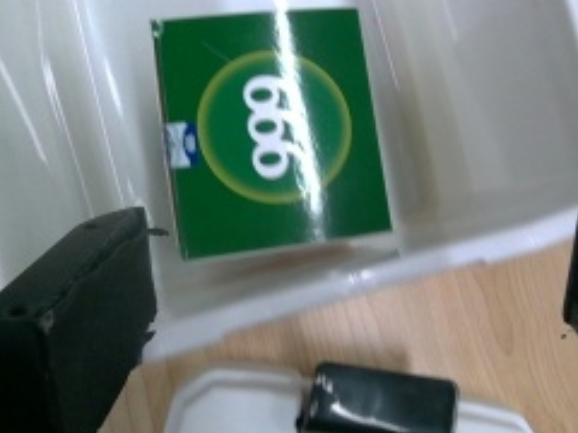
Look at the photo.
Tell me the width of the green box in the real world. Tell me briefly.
About 0.073 meters.
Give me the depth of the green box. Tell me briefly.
0.185 meters.
